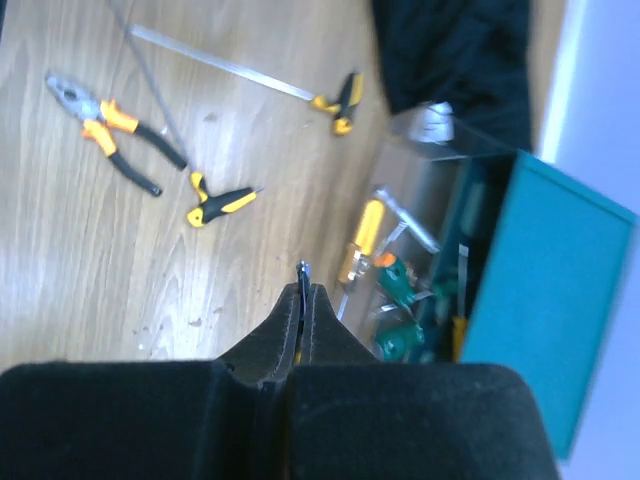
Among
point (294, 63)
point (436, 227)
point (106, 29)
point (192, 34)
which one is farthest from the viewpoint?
point (436, 227)

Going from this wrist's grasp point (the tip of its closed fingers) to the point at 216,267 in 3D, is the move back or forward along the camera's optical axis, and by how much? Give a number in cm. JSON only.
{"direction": "forward", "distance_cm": 30.0}

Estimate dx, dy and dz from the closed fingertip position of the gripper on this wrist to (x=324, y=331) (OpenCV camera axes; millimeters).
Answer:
(6, 3, -52)

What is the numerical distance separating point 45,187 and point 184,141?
14.0 cm

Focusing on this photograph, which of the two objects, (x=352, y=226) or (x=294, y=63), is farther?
(x=352, y=226)

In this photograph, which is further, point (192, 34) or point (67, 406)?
point (192, 34)

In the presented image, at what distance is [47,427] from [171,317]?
43.5cm

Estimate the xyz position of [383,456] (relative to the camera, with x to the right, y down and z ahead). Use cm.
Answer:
(0.5, 1.6, 3.0)

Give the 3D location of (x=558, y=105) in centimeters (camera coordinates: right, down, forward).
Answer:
(38.4, -22.2, 63.2)

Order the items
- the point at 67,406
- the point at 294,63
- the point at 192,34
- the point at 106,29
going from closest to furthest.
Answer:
the point at 67,406 → the point at 106,29 → the point at 192,34 → the point at 294,63

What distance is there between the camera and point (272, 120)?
0.455 meters

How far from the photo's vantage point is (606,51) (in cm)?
58.5

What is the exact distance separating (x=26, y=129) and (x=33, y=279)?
14.4 centimetres

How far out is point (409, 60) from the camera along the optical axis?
1.614 feet

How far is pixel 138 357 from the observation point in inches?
16.78

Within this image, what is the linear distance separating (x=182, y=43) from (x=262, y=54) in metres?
0.086

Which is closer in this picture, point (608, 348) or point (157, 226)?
point (157, 226)

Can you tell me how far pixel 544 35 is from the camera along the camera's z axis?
1.999 feet

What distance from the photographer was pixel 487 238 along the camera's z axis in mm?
489

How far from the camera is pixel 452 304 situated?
0.464 meters

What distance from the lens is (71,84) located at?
36.8cm

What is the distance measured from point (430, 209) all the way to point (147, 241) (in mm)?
346

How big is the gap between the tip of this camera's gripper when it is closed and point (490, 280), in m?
0.308

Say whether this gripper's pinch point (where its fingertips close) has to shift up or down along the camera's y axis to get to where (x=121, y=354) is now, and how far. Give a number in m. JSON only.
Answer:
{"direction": "down", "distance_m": 0.101}

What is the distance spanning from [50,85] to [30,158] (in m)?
0.071

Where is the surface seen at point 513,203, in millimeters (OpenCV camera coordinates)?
(196, -40, 400)

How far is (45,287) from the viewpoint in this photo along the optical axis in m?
0.385
